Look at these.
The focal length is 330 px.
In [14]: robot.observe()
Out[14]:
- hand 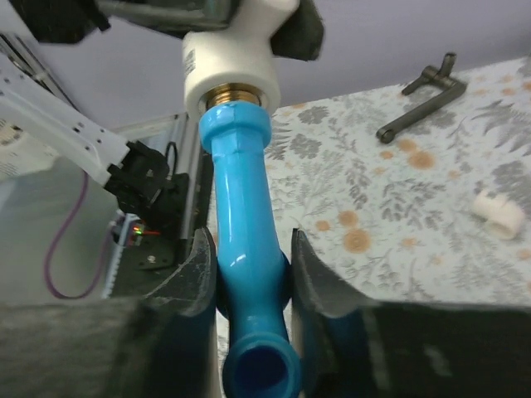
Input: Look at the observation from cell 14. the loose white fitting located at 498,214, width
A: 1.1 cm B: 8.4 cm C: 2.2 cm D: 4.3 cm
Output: D
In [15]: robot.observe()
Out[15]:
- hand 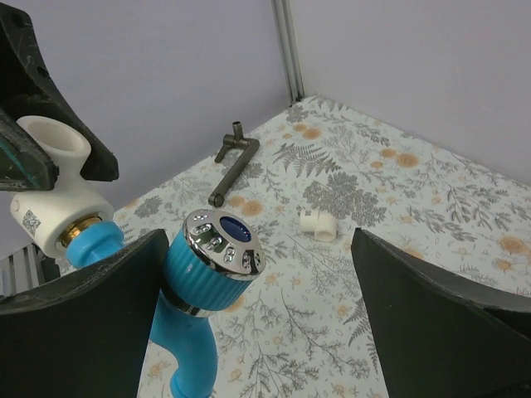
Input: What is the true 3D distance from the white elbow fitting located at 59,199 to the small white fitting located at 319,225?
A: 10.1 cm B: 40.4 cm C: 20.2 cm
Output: B
